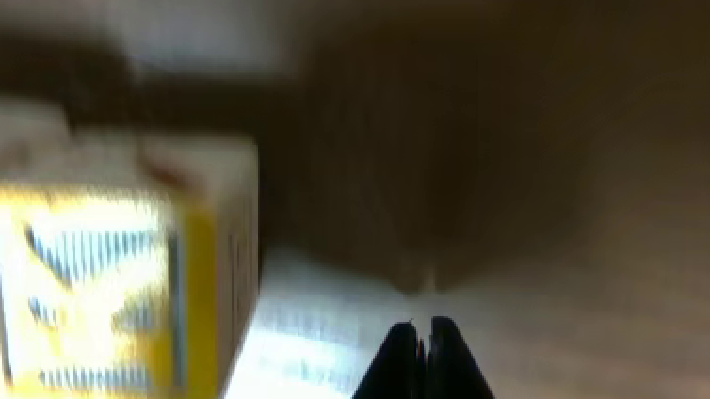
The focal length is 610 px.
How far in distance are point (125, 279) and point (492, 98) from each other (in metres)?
0.060

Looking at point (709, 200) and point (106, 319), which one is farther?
point (709, 200)

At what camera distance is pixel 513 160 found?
101 mm

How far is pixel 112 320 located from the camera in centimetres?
7.7

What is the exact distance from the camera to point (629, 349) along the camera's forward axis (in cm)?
11.2

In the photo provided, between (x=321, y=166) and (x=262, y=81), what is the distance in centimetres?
1.7

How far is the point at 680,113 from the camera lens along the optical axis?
98 millimetres

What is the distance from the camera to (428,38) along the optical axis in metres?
0.095

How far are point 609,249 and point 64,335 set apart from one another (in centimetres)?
8.5

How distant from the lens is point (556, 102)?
9.8 cm

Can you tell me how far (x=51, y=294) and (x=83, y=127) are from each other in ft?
0.111

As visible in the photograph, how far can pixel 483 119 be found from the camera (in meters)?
0.099

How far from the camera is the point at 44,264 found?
0.076 m

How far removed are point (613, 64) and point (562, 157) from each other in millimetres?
17

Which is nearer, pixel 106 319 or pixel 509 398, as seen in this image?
pixel 106 319

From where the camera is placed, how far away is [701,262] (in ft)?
0.350

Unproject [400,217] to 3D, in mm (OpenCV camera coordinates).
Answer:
(8, 3, 105)

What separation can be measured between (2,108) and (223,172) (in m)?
0.038

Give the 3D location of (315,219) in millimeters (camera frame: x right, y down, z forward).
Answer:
(-6, 3, 105)

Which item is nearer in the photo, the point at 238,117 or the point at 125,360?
the point at 125,360

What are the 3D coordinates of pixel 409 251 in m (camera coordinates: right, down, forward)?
(0.010, 0.009, 0.107)
